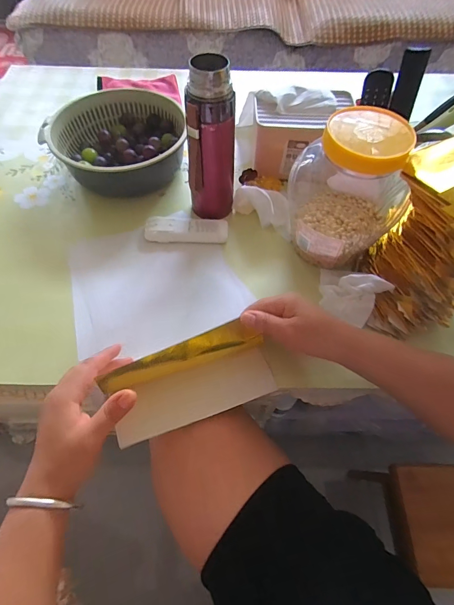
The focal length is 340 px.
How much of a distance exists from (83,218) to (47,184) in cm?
10.2

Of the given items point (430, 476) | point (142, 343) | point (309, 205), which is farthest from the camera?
point (430, 476)

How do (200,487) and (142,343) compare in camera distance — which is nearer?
(200,487)

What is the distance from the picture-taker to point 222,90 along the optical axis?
40.6cm

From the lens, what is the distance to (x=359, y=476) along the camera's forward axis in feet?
2.623

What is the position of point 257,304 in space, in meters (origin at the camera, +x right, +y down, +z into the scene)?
(0.034, 0.003, 0.377)

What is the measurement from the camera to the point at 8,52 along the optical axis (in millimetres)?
1903

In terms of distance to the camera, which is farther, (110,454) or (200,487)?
(110,454)

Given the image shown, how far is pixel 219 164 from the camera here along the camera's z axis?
484 millimetres

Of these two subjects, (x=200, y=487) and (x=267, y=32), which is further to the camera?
(x=267, y=32)

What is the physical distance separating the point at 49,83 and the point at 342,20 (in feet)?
3.149

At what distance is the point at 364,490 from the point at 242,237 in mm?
669

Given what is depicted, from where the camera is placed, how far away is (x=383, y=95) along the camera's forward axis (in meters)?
0.541

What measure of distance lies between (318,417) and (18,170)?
775 millimetres

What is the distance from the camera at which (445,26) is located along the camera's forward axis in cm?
109.9

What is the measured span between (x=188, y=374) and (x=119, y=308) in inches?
5.78

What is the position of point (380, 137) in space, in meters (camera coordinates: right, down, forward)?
(0.166, -0.179, 0.368)

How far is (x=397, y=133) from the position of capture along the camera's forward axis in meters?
0.370

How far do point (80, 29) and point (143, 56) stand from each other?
20.4 centimetres

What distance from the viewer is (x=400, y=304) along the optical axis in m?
0.437

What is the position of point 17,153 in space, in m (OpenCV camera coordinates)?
(-0.394, -0.281, 0.637)

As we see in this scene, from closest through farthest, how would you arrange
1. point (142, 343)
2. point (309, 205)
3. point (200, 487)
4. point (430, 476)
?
point (200, 487), point (142, 343), point (309, 205), point (430, 476)

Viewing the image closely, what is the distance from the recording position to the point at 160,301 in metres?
0.471
